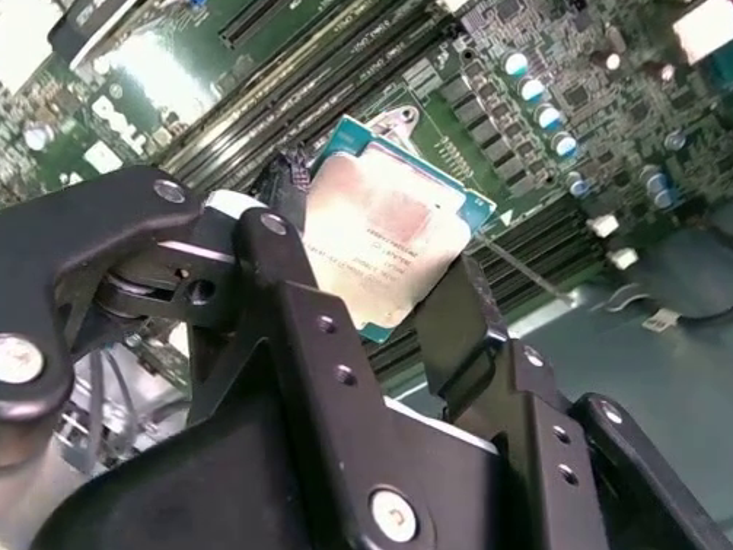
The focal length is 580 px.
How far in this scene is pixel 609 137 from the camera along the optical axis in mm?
248

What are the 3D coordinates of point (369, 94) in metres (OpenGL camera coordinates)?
(0.001, 0.073, -0.234)

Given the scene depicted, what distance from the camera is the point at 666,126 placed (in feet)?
0.806

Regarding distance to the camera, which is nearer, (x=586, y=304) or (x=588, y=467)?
(x=588, y=467)

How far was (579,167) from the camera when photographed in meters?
0.254

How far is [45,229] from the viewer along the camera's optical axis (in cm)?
8.1

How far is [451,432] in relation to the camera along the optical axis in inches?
3.76

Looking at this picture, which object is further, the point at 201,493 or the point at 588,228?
the point at 588,228

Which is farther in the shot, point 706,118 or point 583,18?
point 706,118

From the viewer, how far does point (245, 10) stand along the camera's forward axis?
0.214 meters

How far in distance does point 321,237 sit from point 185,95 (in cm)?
12.3

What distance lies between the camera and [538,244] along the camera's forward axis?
0.272m

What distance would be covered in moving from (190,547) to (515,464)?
0.179ft

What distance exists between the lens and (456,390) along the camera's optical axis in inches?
5.33

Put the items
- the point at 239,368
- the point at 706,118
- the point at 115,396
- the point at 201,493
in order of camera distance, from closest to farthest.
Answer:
the point at 201,493 < the point at 239,368 < the point at 706,118 < the point at 115,396

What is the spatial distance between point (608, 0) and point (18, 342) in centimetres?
23.1

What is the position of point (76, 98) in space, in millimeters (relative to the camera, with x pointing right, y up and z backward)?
(-121, 73, -232)

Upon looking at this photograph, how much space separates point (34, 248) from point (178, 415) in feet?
0.974

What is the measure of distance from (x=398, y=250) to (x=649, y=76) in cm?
15.1

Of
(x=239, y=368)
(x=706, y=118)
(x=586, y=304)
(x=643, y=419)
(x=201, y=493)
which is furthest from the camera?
(x=586, y=304)

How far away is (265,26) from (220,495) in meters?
0.199

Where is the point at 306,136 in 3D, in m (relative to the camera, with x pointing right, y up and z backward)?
(-0.025, 0.058, -0.242)

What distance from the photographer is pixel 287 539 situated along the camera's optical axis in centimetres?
6.3
